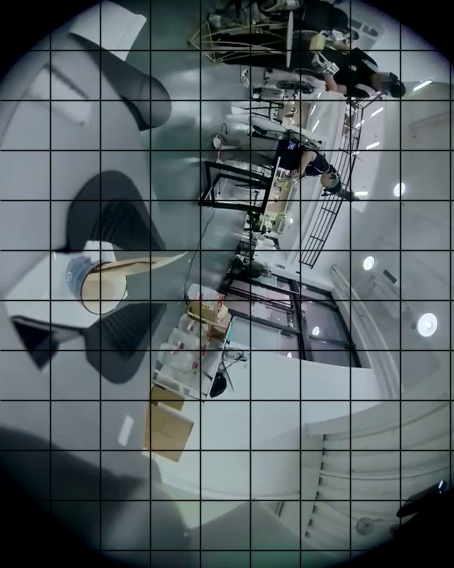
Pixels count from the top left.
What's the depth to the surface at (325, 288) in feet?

About 16.4 ft from the camera.

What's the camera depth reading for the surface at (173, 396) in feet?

Around 4.8 ft.

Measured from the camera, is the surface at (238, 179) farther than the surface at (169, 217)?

yes

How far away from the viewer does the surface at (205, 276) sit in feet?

That's 8.1 ft.

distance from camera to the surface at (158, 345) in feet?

Depth: 4.7 ft.

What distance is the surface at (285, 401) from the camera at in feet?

5.3 ft, roughly.

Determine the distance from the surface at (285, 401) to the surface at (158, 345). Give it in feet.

My estimate is 6.9 ft.

